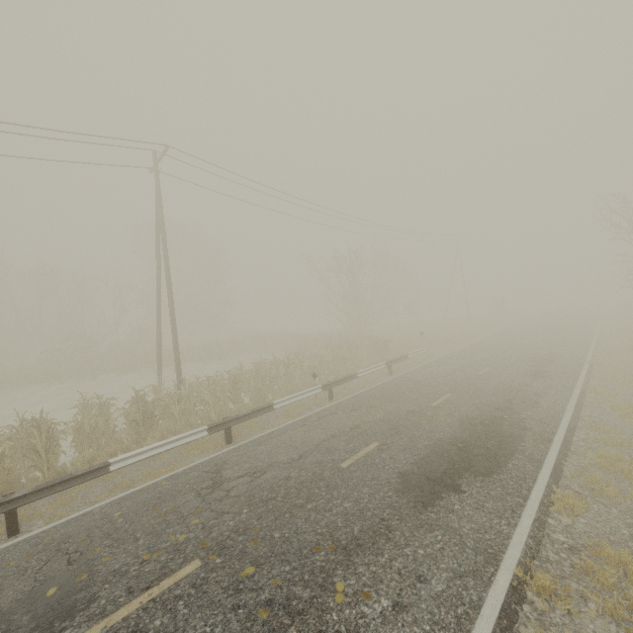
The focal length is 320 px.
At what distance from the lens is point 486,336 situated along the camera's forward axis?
2752 centimetres

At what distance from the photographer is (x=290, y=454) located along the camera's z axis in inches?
335

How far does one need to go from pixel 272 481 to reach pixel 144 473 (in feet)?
13.1

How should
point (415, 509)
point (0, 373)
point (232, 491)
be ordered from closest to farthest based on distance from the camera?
point (415, 509)
point (232, 491)
point (0, 373)

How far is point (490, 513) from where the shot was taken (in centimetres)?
568

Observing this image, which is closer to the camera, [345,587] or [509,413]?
[345,587]

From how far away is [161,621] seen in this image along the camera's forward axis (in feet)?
13.5

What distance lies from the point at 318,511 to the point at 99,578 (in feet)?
11.8

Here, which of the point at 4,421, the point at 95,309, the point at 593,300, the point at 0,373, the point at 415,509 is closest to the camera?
the point at 415,509

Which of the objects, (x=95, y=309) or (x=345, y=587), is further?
(x=95, y=309)

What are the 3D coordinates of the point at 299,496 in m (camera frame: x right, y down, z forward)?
(-0.36, 3.72, 6.55)

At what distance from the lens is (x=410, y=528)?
5.42 m

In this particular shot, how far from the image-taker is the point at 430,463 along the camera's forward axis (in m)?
7.42

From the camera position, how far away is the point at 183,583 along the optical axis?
466 cm

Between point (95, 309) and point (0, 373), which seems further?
point (95, 309)

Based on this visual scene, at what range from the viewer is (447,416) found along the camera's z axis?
10039mm

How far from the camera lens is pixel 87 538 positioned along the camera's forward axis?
19.4 ft

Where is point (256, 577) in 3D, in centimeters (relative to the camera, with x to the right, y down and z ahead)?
(-88, 384, 466)

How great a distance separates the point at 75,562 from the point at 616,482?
407 inches

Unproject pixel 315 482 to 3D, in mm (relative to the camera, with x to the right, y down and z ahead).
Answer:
(-33, 3670, 7012)
